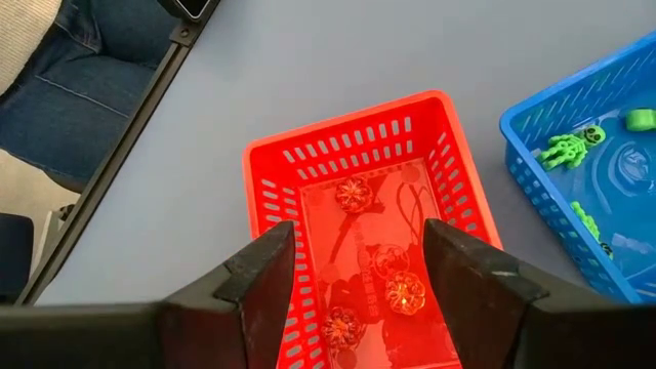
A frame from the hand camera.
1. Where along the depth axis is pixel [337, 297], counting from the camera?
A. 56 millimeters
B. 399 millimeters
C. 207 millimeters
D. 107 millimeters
C
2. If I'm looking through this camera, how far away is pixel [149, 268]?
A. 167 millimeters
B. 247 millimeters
B
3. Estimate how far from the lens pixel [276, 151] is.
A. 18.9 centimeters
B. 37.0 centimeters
A
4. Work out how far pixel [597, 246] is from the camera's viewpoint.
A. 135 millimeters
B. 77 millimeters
A
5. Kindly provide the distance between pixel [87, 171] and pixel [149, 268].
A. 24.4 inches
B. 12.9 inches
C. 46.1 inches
B
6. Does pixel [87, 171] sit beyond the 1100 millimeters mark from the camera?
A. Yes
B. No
B
